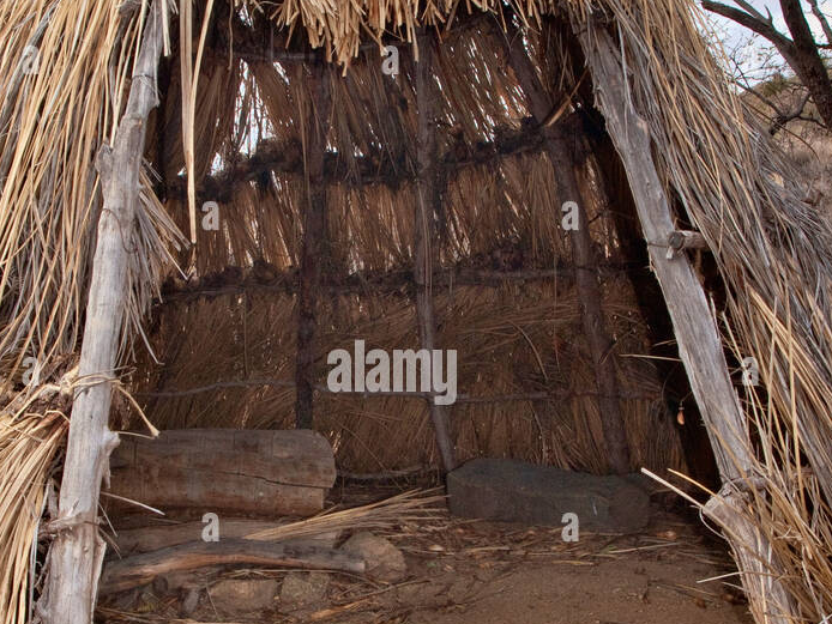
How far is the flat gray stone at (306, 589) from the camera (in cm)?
519.1
